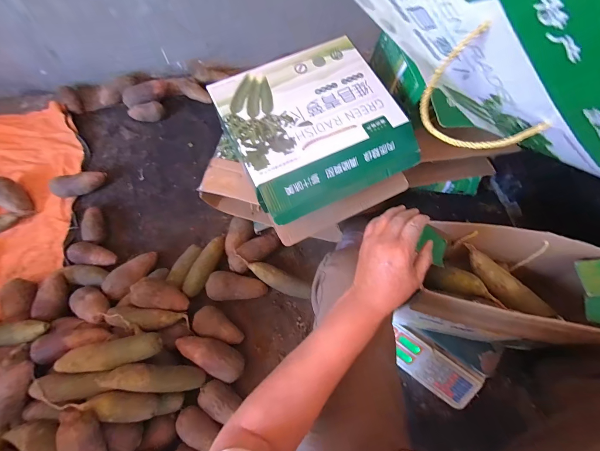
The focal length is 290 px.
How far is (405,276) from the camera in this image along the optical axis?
335 millimetres

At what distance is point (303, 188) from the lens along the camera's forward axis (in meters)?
0.565

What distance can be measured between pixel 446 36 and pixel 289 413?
43.5cm

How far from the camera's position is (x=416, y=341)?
0.703 metres

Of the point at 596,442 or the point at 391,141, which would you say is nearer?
the point at 596,442

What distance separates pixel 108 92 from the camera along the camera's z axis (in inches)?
42.65

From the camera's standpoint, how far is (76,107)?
107.1 centimetres

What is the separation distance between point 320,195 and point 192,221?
0.533m

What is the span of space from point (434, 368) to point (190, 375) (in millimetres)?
588

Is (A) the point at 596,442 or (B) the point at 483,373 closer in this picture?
(A) the point at 596,442

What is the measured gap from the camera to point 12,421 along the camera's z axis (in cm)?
59.3

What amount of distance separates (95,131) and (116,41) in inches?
12.56

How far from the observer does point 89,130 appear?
1.061 meters

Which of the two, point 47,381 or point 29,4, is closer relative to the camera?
point 47,381

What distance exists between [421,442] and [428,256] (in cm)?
57.5

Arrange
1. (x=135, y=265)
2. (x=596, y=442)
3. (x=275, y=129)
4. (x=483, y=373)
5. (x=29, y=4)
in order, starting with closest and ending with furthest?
(x=596, y=442) → (x=275, y=129) → (x=483, y=373) → (x=135, y=265) → (x=29, y=4)

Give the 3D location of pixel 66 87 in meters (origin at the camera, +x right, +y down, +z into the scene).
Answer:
(-0.851, -0.504, 1.090)

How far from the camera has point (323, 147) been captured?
0.569 meters

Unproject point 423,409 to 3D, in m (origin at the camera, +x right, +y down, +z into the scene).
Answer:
(0.305, 0.452, 0.690)

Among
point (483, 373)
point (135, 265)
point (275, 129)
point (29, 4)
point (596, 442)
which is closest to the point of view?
point (596, 442)

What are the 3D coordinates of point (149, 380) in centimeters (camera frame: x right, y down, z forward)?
(-31.8, 32.9, 60.8)

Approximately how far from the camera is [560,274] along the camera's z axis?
1.936 ft

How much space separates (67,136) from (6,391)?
83.7 centimetres
